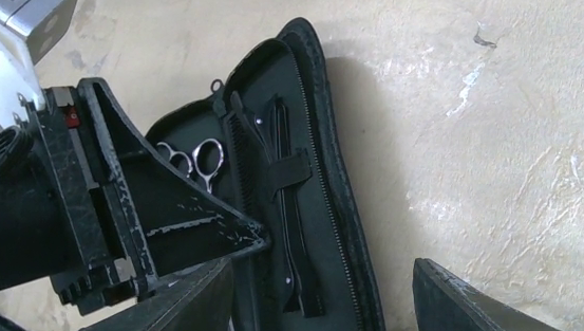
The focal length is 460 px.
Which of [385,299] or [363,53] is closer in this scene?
[385,299]

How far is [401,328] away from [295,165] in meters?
0.10

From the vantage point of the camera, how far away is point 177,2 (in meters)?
0.38

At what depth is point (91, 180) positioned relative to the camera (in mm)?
204

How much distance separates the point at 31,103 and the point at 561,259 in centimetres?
23.3

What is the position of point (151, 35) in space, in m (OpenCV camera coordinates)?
(-0.114, -0.106, 0.391)

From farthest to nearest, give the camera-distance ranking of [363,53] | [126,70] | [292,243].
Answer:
1. [126,70]
2. [363,53]
3. [292,243]

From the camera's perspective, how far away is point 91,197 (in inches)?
7.87

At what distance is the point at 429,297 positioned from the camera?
11.8cm

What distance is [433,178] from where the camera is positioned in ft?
0.74

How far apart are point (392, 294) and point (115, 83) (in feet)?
1.00

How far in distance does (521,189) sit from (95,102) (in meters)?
0.19

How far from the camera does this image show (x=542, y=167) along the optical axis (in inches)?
7.74

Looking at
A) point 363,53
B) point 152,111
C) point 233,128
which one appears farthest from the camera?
point 152,111

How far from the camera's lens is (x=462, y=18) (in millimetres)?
232

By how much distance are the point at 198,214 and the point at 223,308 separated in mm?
110

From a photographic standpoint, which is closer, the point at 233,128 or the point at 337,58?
the point at 337,58

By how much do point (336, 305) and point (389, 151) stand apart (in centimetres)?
8.5

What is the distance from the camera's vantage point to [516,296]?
0.632 ft

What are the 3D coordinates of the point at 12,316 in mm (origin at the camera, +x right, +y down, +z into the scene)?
(-270, 147, 453)

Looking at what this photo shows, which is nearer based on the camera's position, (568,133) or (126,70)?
(568,133)

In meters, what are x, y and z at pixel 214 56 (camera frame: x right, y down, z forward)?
(-0.055, -0.078, 0.340)

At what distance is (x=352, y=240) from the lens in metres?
0.21
